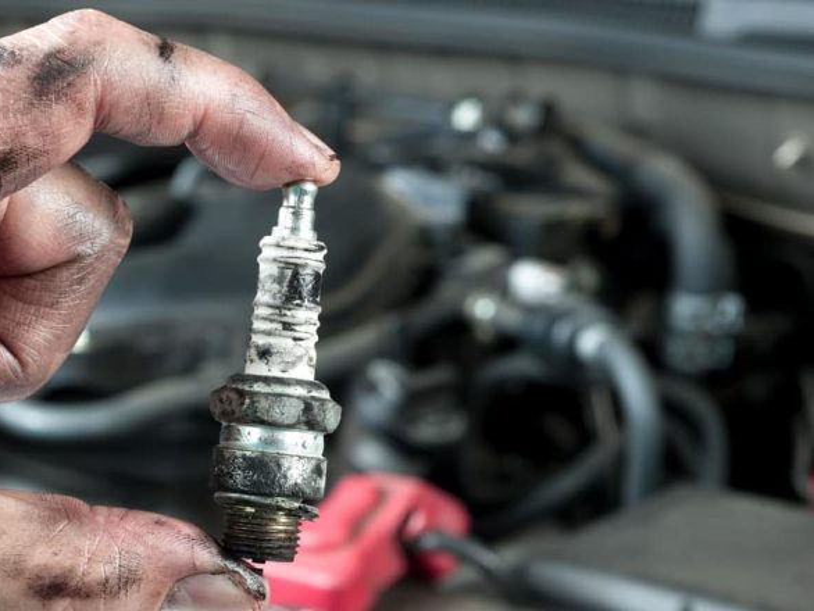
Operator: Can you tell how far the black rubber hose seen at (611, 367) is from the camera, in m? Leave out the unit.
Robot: 1.142
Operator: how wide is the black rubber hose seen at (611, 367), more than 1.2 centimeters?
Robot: Yep.
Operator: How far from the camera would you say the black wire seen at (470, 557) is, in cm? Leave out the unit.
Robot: 98.7
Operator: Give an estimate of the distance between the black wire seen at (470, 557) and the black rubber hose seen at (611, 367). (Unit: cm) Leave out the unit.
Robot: 20.3
